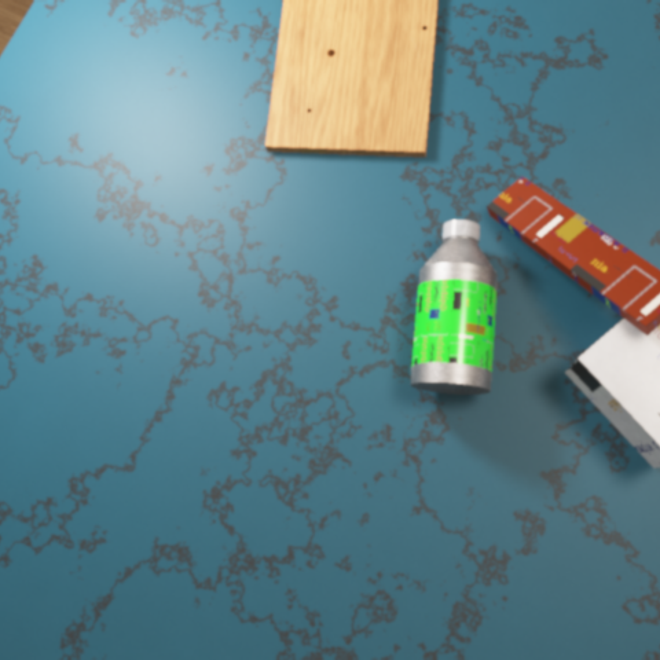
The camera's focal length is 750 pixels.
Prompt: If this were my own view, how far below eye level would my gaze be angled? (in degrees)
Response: 75

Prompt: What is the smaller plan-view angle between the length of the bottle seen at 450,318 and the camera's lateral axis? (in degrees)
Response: 84

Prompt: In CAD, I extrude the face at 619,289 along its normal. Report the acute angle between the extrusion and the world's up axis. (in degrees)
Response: 25

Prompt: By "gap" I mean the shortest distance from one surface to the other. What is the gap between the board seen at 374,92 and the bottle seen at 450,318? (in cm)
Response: 7.9

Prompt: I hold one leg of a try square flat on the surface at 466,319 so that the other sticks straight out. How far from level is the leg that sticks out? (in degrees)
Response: 73

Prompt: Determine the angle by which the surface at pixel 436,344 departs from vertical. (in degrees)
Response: 66

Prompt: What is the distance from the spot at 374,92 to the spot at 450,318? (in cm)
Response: 23.7

